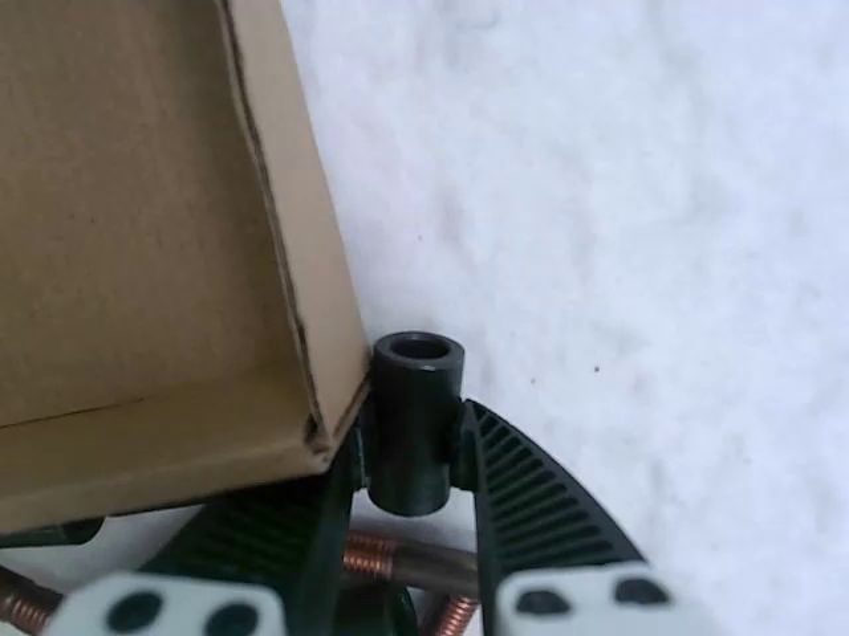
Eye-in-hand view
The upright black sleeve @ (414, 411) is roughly 19 millimetres across.
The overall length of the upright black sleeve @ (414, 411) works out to 38 millimetres.
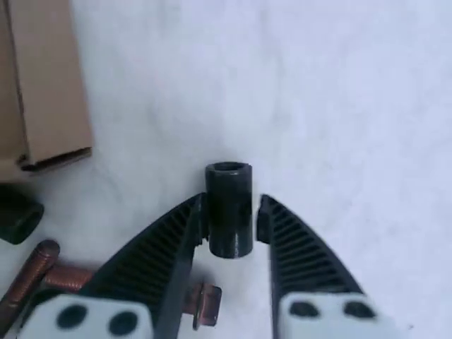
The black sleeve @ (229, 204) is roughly 17 millimetres across.
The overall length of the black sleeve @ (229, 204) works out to 37 millimetres.
